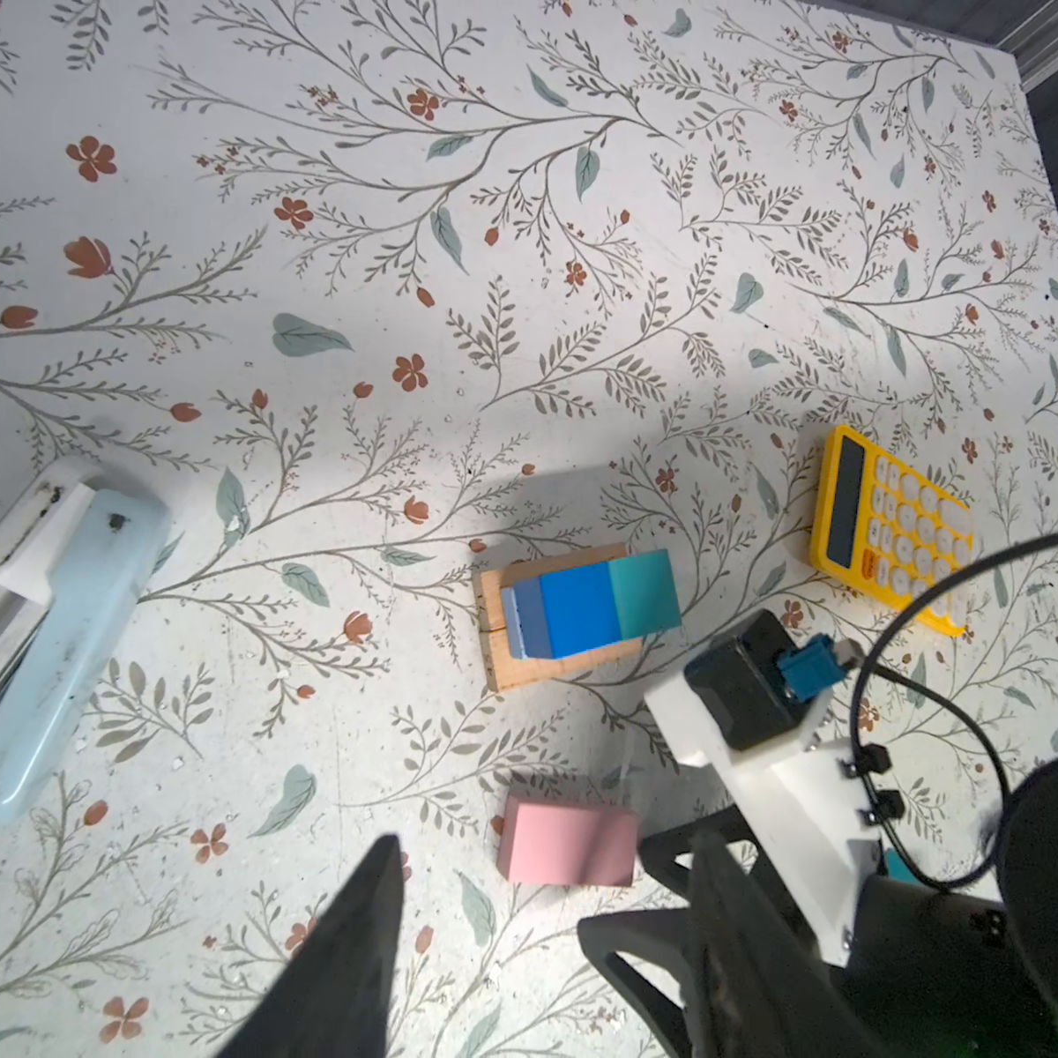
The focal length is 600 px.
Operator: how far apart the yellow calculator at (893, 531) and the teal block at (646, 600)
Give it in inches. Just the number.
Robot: 8.5
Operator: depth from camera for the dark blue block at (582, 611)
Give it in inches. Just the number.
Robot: 8.9
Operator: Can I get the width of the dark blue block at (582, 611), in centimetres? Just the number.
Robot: 2.8
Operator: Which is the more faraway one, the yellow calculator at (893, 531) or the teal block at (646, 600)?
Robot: yellow calculator
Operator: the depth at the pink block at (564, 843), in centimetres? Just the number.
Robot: 25.6
